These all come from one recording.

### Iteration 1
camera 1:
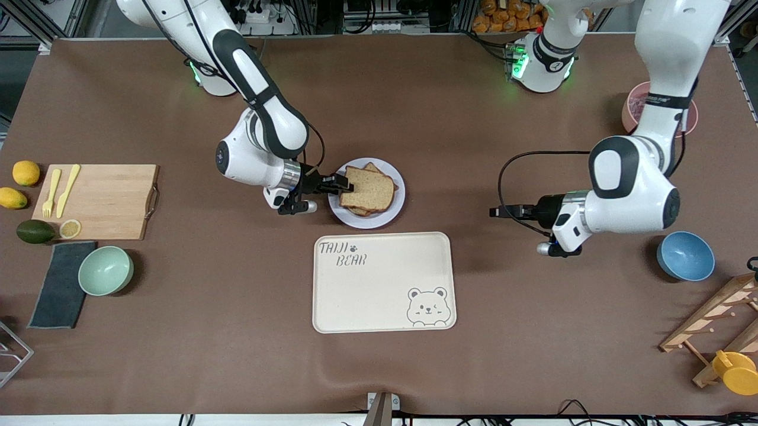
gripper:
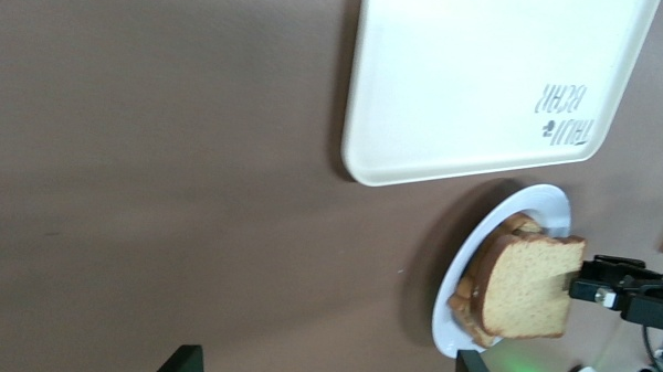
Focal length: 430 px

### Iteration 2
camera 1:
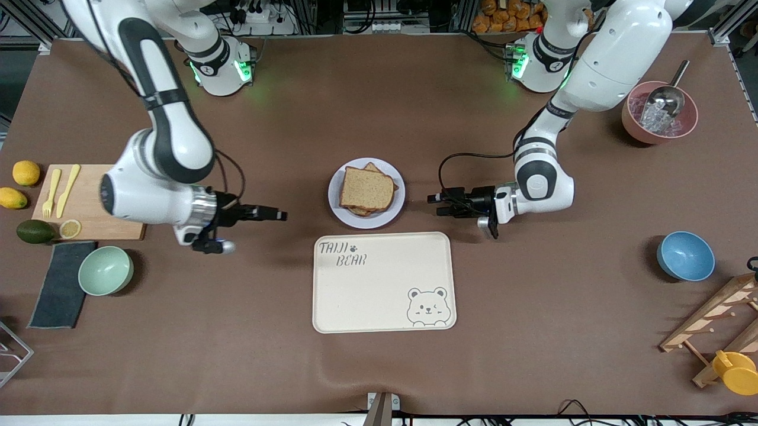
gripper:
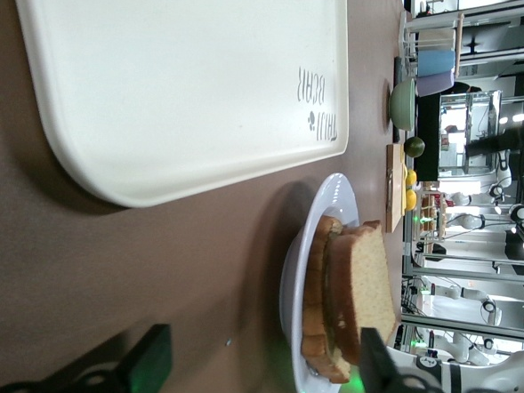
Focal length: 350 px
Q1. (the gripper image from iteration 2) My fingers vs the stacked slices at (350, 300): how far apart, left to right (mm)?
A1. right by 56 millimeters

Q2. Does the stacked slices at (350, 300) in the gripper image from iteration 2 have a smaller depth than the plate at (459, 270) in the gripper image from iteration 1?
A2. yep

